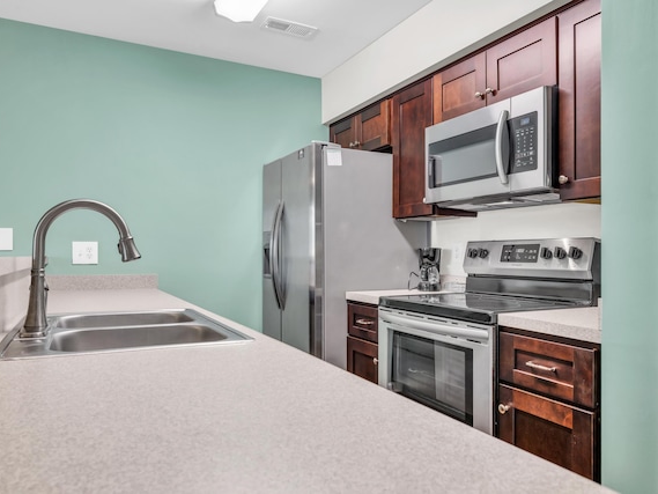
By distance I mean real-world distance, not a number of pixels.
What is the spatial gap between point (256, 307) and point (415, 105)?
5.76 feet

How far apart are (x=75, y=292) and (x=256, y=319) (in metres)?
1.18

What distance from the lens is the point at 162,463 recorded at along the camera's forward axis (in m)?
0.48

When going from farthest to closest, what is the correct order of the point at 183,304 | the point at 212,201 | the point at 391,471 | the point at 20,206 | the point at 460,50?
the point at 212,201 → the point at 20,206 → the point at 460,50 → the point at 183,304 → the point at 391,471

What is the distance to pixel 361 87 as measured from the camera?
127 inches

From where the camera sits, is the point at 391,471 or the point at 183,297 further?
the point at 183,297

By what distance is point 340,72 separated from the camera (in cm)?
349

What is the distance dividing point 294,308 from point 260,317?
1.98 feet

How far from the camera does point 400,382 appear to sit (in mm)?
2393

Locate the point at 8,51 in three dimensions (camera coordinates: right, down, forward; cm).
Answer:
(-183, -112, 284)

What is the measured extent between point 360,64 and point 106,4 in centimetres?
152

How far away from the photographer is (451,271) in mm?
2959

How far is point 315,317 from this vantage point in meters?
2.76

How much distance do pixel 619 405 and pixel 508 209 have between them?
1388 mm

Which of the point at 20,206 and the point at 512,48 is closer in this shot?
the point at 512,48

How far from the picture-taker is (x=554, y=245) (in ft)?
7.29

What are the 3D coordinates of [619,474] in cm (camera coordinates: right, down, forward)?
(84, 66, 138)

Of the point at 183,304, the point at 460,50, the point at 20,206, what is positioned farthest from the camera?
the point at 20,206

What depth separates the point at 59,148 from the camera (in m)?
2.94

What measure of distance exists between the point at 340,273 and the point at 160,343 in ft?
4.65

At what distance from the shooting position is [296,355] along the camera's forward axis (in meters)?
1.01

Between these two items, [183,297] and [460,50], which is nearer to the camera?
[460,50]

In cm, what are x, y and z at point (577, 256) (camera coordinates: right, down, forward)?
(109, 4, 209)
